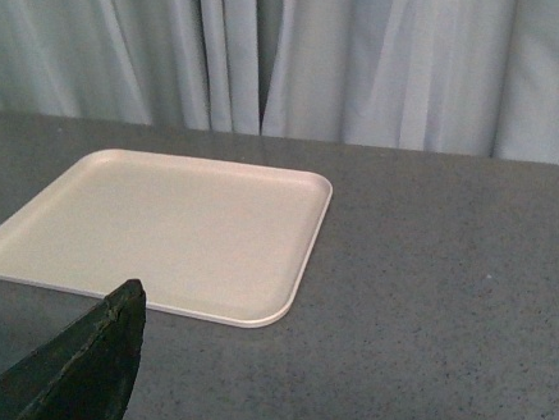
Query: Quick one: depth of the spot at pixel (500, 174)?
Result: 59.2 centimetres
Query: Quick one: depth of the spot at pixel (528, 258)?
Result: 46.4 centimetres
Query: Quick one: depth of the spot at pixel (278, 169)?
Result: 59.9 centimetres
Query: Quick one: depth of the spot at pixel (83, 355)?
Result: 8.0 centimetres
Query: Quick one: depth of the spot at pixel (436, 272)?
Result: 45.7 centimetres
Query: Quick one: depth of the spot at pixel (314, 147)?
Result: 66.7 centimetres
